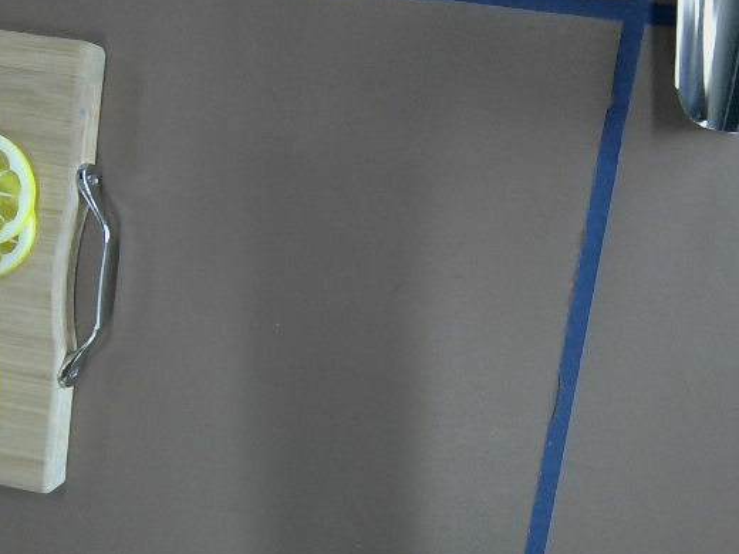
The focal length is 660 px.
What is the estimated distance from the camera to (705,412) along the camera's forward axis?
320mm

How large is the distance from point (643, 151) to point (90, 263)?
288 millimetres

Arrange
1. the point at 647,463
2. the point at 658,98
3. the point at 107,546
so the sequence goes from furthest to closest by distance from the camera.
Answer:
the point at 107,546, the point at 647,463, the point at 658,98

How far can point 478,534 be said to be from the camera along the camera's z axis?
0.35 m

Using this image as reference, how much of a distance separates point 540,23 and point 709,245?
0.13 metres

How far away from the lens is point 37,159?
338 mm

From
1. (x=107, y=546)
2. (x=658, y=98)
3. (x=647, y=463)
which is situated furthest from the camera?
(x=107, y=546)

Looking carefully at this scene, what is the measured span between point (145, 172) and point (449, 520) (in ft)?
0.80

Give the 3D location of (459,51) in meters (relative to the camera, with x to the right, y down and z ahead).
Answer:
(0.044, -0.110, 0.315)

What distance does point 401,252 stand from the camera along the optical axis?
0.33 m

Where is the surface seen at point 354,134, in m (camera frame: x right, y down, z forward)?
(-0.007, -0.072, 0.329)

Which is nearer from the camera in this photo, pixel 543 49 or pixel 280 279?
pixel 543 49

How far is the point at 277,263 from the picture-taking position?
344 millimetres

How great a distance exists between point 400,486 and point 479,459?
0.04 metres

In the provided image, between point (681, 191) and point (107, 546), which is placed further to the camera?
point (107, 546)

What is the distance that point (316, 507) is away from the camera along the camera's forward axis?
359 mm

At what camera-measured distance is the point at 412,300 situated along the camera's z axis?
0.34 metres

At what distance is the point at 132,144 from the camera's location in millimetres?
347

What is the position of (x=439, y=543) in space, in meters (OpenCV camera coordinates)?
(0.037, 0.141, 0.351)

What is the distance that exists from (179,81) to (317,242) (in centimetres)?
10.9

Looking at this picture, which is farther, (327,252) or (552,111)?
(327,252)

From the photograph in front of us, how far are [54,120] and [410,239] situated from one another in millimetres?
188

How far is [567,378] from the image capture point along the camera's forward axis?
0.33 meters
